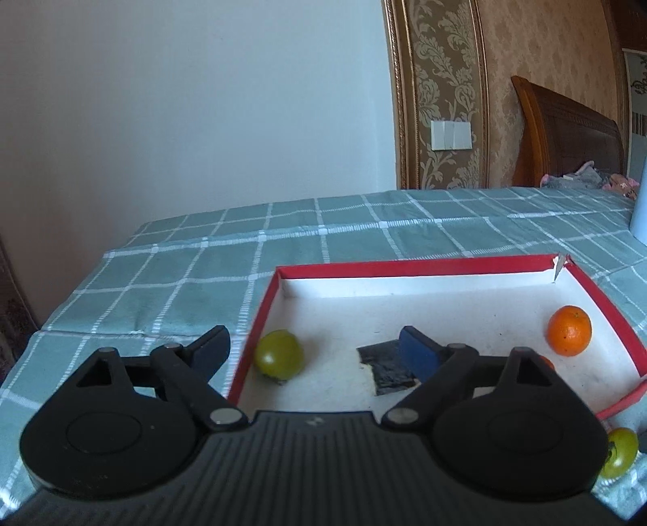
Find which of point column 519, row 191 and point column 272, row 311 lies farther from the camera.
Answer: point column 519, row 191
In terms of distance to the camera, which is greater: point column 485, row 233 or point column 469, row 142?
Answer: point column 469, row 142
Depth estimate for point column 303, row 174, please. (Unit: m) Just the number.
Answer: 0.800
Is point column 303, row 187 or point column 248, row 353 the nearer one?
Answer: point column 248, row 353
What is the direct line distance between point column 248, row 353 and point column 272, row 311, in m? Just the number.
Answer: 0.064
